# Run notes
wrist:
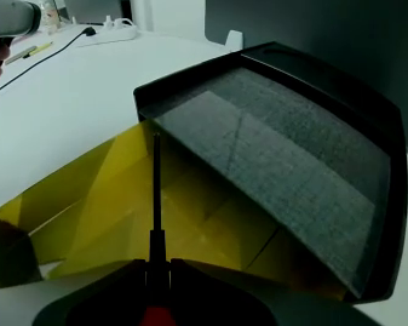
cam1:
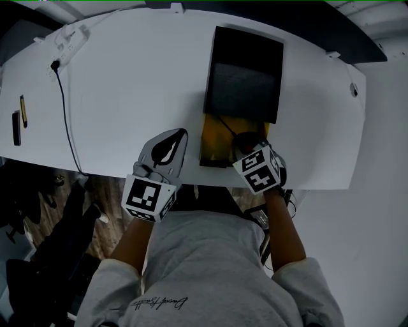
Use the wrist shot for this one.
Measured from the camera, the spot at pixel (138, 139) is 16 centimeters away.
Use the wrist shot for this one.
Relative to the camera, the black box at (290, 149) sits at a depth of 14 centimeters.
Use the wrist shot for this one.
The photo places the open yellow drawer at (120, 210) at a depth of 15 centimeters.
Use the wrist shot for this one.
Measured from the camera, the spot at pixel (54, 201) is 12 centimeters away.
